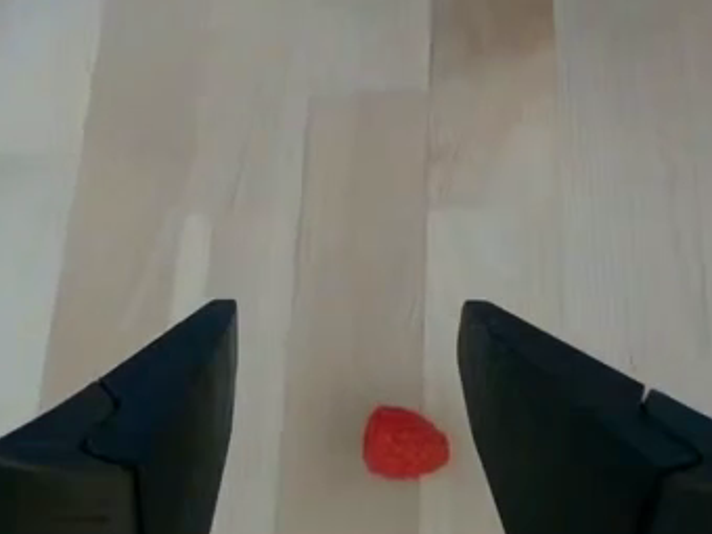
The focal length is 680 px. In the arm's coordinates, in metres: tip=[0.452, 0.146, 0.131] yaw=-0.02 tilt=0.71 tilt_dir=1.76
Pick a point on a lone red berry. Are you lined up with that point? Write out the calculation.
Lone red berry: at (405, 442)
Spot straight below the gripper: (390, 394)
Gap right in the picture ≈ 0.004 m
Gap up in the picture ≈ -0.016 m
Picture right, in the arm's axes = (cos(yaw), sin(yaw)) = (cos(-0.02), sin(-0.02)) = (1.000, -0.020)
Picture up, in the arm's axes = (-sin(yaw), cos(yaw)) = (0.020, 1.000)
Move = gap right × picture right + gap up × picture up = 0.004 × (1.000, -0.020) + (-0.016) × (0.020, 1.000) = (0.004, -0.016) m
New position = tip + move = (0.452, 0.146) + (0.004, -0.016) = (0.456, 0.130) m
Length of the move = √(0.004² + (-0.016)²) = 0.016 m
Lined up (within 0.02 m)? 0.016 < 0.02, so yes
